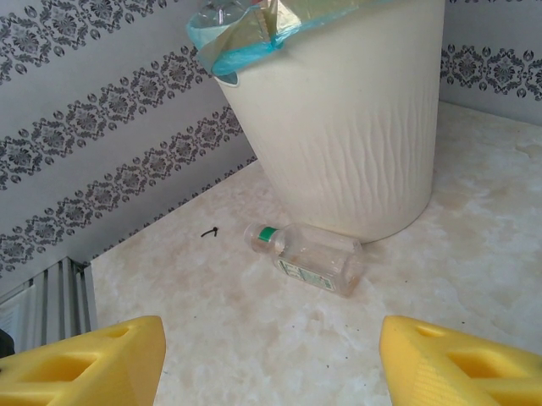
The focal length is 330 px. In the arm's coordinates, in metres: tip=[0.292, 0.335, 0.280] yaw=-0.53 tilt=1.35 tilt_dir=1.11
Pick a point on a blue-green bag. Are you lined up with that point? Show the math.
Blue-green bag: at (246, 38)
Going straight down, the gripper lands: below the picture
Offset right in the picture ≈ -0.011 m
Offset up in the picture ≈ 0.240 m
Picture right, in the arm's axes = (cos(yaw), sin(yaw)) = (cos(-0.53), sin(-0.53)) = (0.863, -0.506)
Picture up, in the arm's axes = (-sin(yaw), cos(yaw)) = (0.506, 0.863)
Move = offset right × picture right + offset up × picture up = -0.011 × (0.863, -0.506) + 0.240 × (0.506, 0.863) = (0.112, 0.213) m
Goal = tip + move = (0.292, 0.335) + (0.112, 0.213) = (0.404, 0.548) m
Distance to move = √(0.112² + 0.213²) = 0.241 m
Lined up (within 0.02 m)? 0.241 ≥ 0.02, so no
